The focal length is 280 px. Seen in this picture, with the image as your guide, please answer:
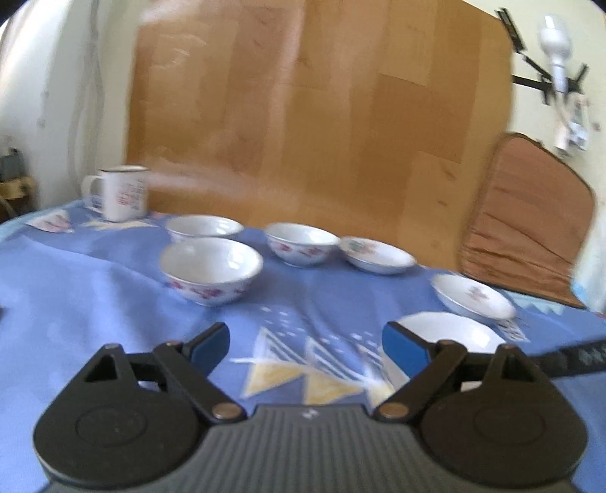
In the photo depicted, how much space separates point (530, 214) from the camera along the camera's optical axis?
1.454 ft

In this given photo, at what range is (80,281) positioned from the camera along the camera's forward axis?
0.688ft

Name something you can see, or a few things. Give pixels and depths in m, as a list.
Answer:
- brown cushion (526, 216): 0.446 m
- wood-grain panel (322, 113): 0.441 m
- white enamel mug (122, 193): 0.368 m
- blue tablecloth (75, 283): 0.205 m

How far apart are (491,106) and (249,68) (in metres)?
0.45

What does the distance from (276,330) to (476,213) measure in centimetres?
44.8

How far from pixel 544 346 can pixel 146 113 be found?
2.527 ft

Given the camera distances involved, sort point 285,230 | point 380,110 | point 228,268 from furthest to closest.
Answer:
point 380,110
point 285,230
point 228,268

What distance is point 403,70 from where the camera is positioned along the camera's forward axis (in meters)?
0.39

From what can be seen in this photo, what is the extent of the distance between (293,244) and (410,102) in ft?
1.10

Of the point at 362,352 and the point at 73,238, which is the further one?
the point at 73,238

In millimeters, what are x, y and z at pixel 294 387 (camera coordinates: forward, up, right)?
(172, -84, -10)

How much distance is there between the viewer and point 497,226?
465mm

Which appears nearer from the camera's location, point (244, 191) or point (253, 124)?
point (253, 124)

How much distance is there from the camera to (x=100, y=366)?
0.07 m

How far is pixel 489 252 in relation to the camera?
47.9 centimetres

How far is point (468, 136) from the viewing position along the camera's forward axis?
1.385 ft

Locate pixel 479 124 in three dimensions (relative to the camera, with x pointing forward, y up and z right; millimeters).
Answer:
(409, 248, 312)

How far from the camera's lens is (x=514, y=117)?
0.39 metres
